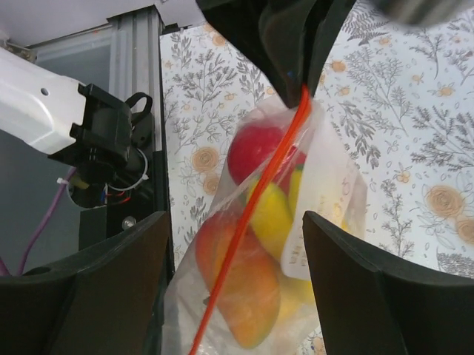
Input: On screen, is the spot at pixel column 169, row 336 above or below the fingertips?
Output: Below
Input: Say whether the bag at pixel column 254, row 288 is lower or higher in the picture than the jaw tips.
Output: Lower
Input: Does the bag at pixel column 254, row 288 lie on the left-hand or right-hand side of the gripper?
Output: Right
